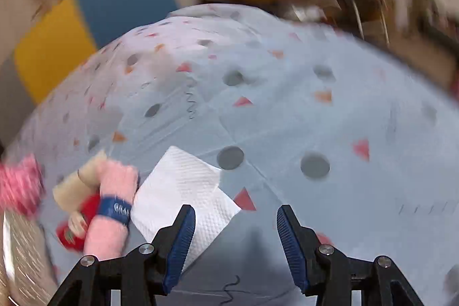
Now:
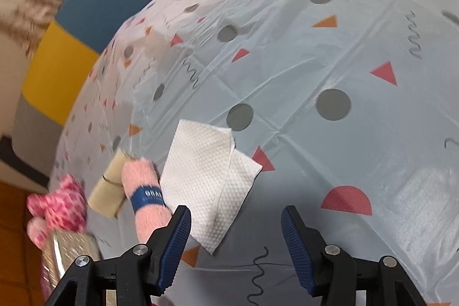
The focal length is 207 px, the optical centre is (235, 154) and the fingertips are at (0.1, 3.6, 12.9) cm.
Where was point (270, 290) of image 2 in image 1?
out of view
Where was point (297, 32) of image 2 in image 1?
[296, 97]
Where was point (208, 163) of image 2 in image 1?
[189, 193]
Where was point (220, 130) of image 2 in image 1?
[210, 167]
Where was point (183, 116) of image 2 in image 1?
[174, 142]
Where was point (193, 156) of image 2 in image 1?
[176, 182]
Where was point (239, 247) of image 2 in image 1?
[209, 273]
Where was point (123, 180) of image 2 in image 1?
[102, 182]
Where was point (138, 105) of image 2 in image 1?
[129, 116]
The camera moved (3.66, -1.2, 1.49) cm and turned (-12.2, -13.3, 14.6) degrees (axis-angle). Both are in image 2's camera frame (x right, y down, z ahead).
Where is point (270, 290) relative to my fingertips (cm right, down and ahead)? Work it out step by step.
In image 1: out of view, so can't triangulate
Depth by eye ~ 13.6 cm
Right of the camera ~ 2.8 cm
Down from the camera ~ 10.8 cm
From the fingertips = (right, down, depth) - fingertips = (2.8, 10.8, 13.6) - (0.1, 3.6, 12.9) = (2.7, 7.2, 0.7) cm
Between the fingers? no
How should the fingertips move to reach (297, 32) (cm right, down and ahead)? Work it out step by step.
In image 1: (296, 97)
Lens distortion: too large to triangulate
Depth by eye ~ 19.5 cm
Right of the camera ~ 7.0 cm
Down from the camera ~ -13.7 cm
From the fingertips = (right, down, depth) - fingertips = (7.0, -13.7, 19.5) - (0.1, 3.6, 12.9) = (6.9, -17.3, 6.6) cm
Between the fingers? no
